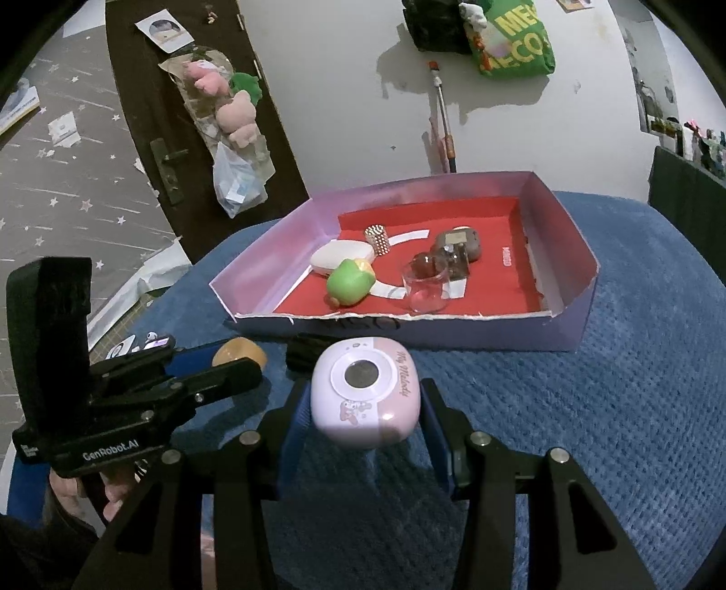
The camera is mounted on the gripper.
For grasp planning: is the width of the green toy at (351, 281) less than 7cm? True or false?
True
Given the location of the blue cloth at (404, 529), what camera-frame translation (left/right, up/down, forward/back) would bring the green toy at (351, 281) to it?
3.2cm right, 13.9cm down, 13.7cm back
